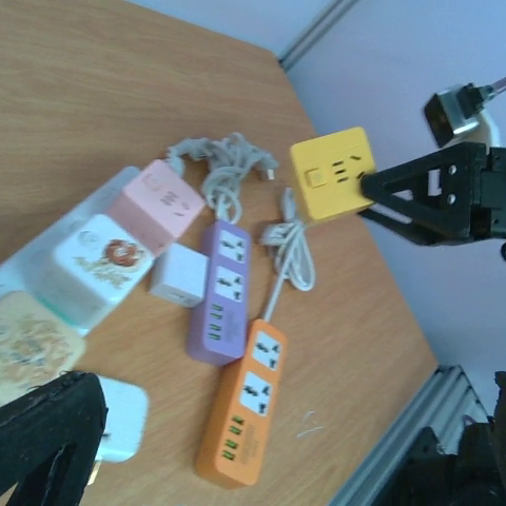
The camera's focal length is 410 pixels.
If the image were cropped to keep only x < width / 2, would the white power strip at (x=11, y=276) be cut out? no
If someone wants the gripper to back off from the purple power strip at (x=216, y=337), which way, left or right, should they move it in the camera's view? right
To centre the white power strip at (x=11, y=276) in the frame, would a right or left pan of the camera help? left
